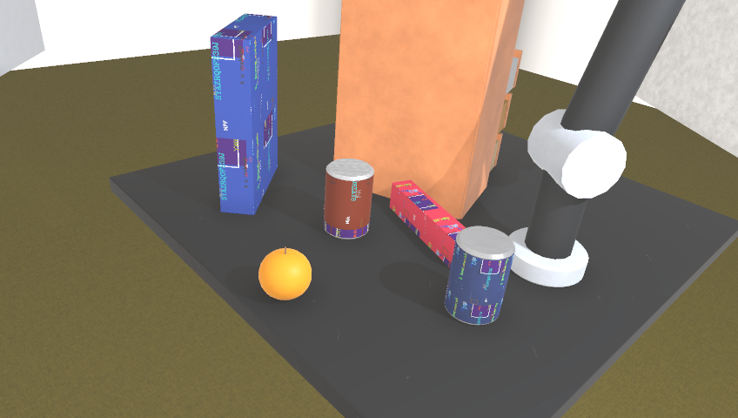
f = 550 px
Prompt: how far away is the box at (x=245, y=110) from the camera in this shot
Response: approximately 0.819 metres

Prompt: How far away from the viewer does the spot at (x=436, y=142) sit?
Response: approximately 0.909 metres

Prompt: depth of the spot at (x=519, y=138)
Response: approximately 1.316 metres

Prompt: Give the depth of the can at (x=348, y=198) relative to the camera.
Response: approximately 0.824 metres

